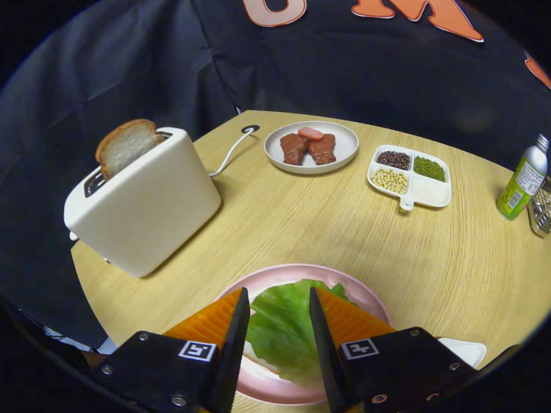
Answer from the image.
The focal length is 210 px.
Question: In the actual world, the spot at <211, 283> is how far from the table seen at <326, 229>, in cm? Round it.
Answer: 19cm.

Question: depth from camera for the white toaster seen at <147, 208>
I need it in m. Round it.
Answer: 0.24m.

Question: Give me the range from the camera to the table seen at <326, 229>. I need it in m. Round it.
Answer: 0.30m.

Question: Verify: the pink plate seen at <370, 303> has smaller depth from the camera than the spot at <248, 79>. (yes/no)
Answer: Yes.

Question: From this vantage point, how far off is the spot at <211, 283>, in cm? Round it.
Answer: 27cm.

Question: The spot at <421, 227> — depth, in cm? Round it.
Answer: 26cm.

